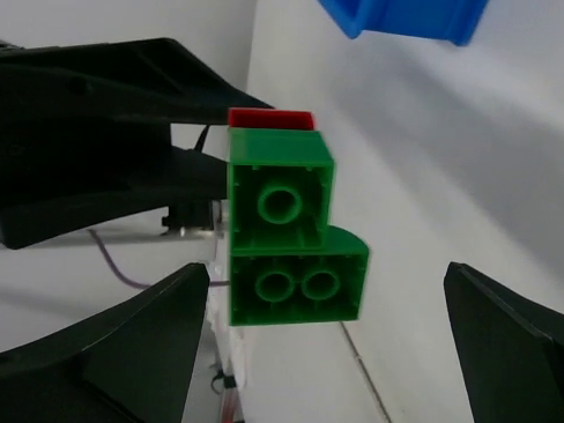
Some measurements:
- Suppose the gripper picks items starting from the bottom of the frame and working up. Which of the green brick at (277, 288) or the small red plastic brick at (250, 118) does it pick first?
- The green brick
- If the photo is cropped starting at the upper edge, would the small red plastic brick at (250, 118) be removed before the green brick at (277, 288)?
- Yes
